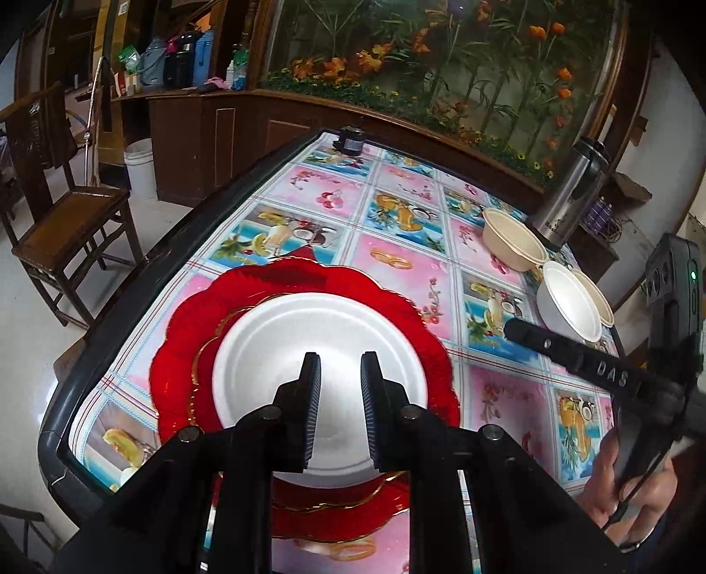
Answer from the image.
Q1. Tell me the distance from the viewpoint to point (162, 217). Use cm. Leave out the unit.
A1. 135.5

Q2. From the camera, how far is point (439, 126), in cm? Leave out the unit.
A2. 111.3

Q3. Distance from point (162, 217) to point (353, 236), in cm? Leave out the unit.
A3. 153.4

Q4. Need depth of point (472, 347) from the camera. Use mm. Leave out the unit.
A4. 264

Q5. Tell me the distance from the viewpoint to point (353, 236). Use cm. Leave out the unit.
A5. 34.1

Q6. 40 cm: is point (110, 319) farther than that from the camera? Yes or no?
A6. no

